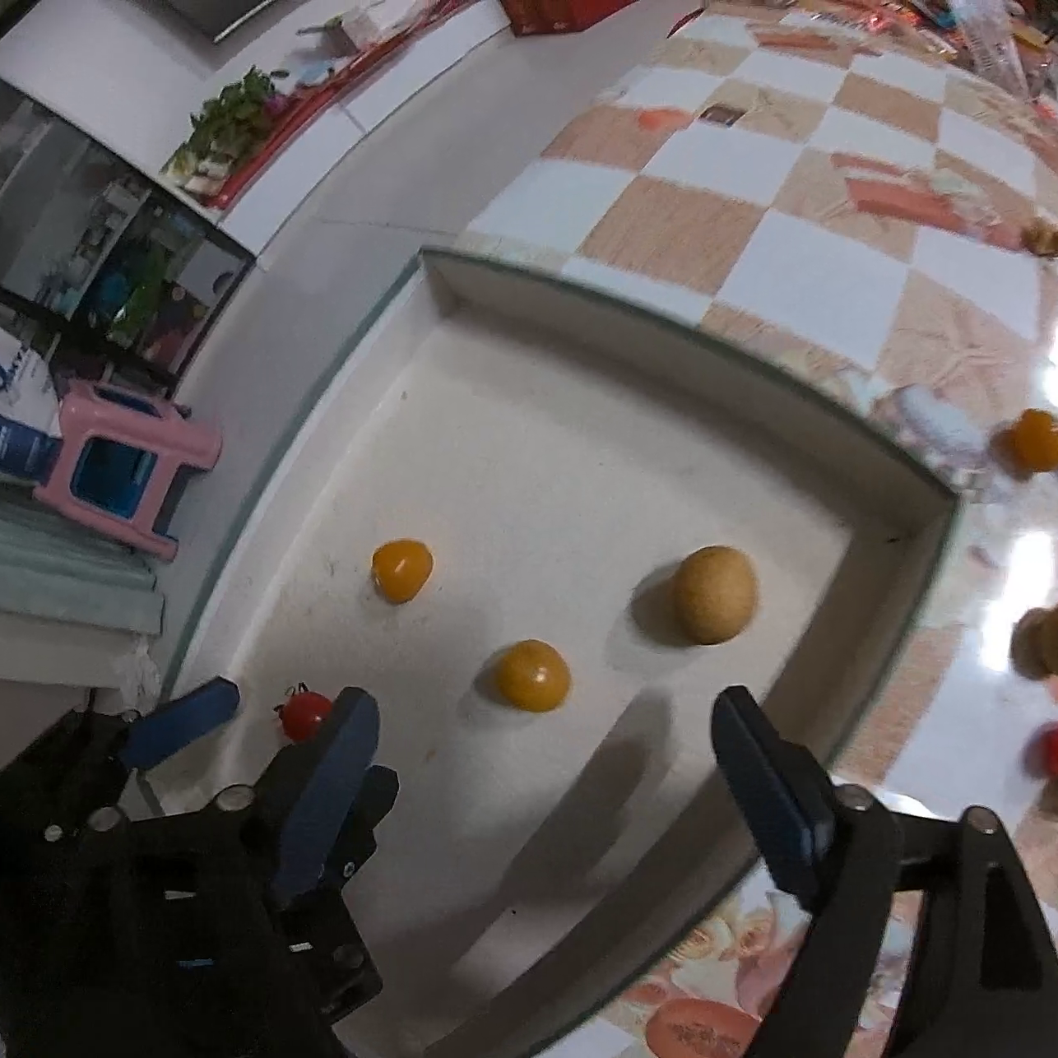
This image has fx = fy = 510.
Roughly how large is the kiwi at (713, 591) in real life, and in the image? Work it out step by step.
True size ≈ 2.6 cm
Edges: (705, 547), (724, 642)
Size in the image = sqrt((724 - 705)^2 + (642 - 547)^2) = 97 px
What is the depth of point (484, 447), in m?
0.182
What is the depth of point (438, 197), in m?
1.035
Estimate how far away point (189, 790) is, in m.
0.199
